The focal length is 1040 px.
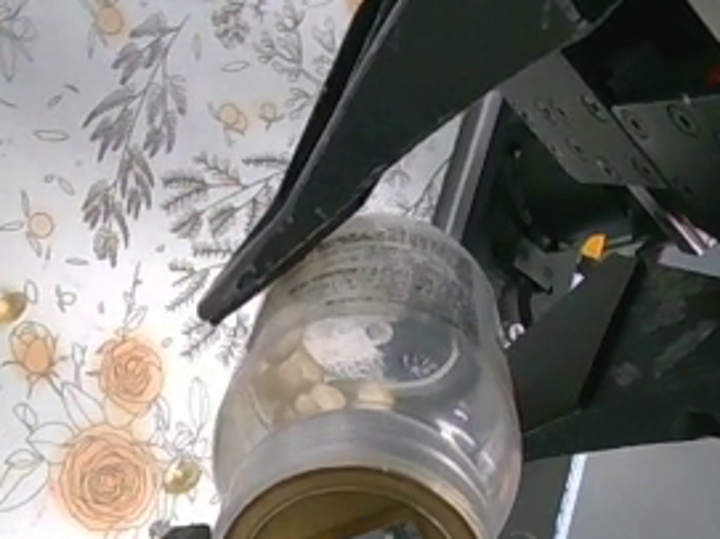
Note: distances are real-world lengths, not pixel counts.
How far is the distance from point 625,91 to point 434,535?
87mm

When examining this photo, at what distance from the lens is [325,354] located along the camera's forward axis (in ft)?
0.509

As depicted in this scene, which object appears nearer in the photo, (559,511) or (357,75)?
(357,75)

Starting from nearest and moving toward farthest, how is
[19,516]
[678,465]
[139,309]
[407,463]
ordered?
1. [407,463]
2. [19,516]
3. [139,309]
4. [678,465]

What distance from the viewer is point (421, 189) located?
50.8 centimetres

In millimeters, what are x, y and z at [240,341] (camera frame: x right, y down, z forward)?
(-50, 31, 433)

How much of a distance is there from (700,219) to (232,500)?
3.99 inches

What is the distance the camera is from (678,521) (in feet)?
1.916

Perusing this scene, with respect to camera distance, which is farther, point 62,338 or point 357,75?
point 62,338

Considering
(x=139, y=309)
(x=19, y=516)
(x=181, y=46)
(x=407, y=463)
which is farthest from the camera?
(x=181, y=46)

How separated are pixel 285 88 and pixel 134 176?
8.9cm

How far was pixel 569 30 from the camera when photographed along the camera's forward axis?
5.31 inches

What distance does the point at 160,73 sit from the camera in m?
0.434

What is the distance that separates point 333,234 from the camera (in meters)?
0.201

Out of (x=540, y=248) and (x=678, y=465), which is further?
(x=678, y=465)

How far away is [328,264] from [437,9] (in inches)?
2.13

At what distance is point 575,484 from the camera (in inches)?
21.09

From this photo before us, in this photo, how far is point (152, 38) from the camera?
43.4 cm

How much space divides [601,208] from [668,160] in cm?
33.1

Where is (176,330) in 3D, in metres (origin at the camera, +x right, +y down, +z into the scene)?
(-0.073, 0.025, 0.416)

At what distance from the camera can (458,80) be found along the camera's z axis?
160 millimetres

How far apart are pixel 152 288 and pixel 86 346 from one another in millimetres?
37

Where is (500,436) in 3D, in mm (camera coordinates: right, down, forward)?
(22, 26, 159)
